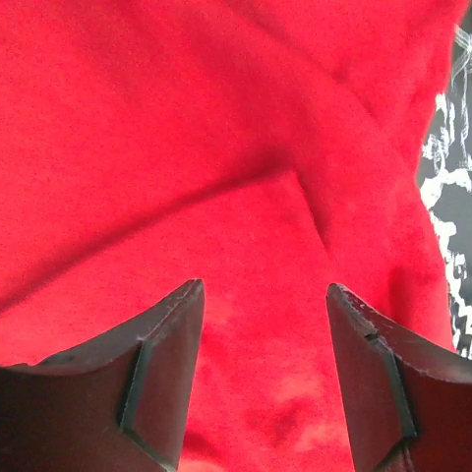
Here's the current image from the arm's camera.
Which way should the gripper drift, left or right, to bump into the red cloth seen at (149, 145)?
left
Measuring sideways from the red cloth seen at (149, 145), which edge of the frame, right or left, could a ruler reach in the shortest distance?
left
